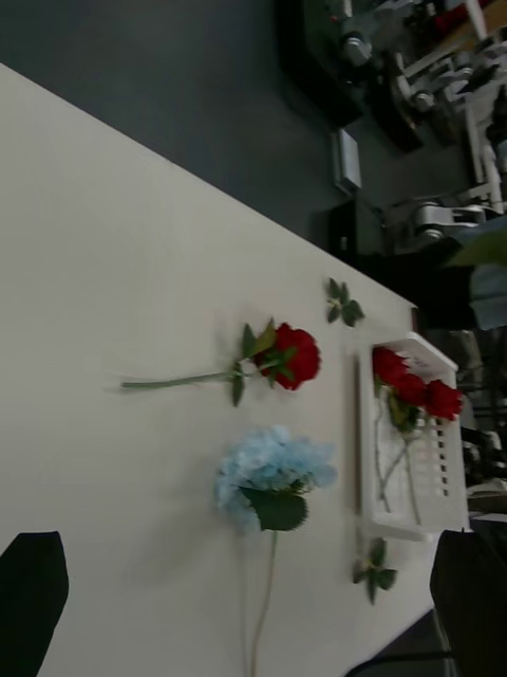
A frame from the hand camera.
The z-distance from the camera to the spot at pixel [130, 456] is 0.44 m.
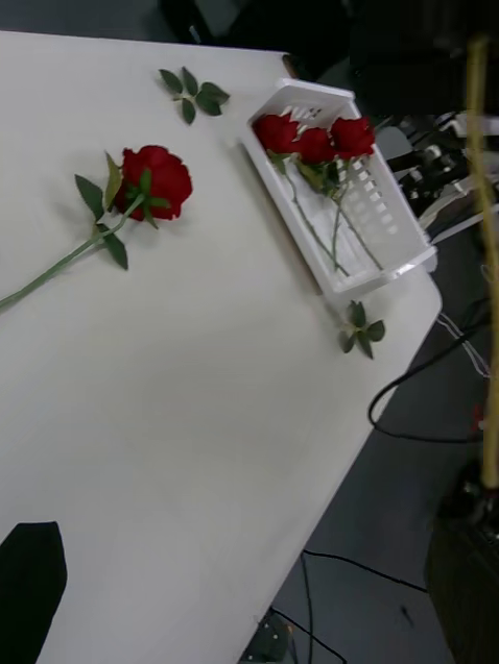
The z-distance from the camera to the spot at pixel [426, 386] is 2.42 m.
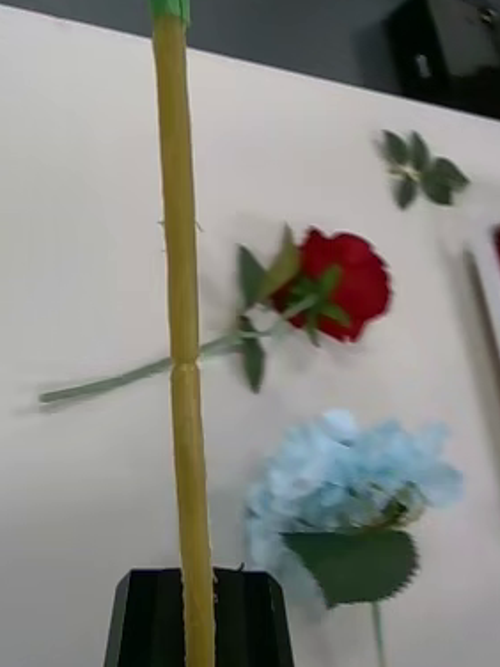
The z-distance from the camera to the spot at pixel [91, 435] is 0.46 m.
